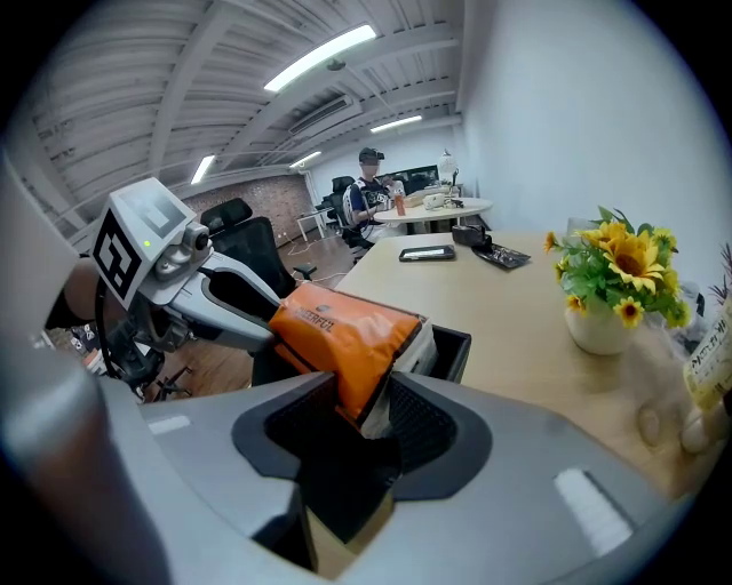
Calculate the distance from the container at (458, 350) to the tissue pack at (342, 337).
10.0 centimeters.

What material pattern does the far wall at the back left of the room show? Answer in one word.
Brick

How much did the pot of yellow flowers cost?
Can't tell from the photo.

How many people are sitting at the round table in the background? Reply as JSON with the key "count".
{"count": 1}

